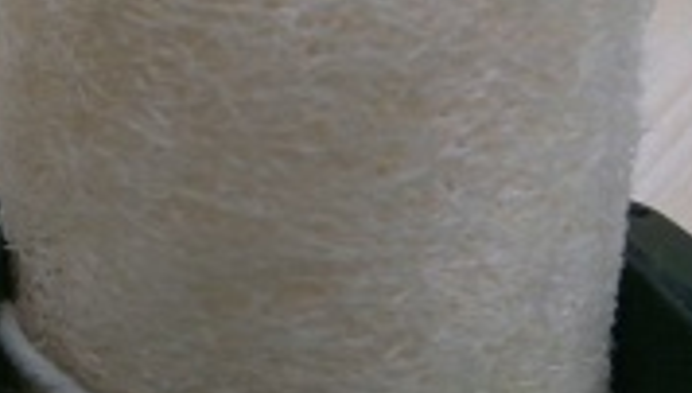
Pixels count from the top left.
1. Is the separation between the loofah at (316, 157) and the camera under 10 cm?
yes
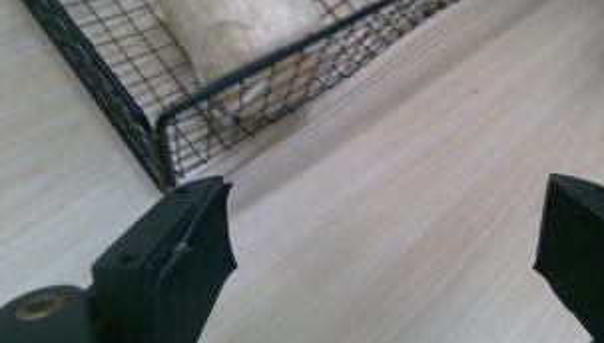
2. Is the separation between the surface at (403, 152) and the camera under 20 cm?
no
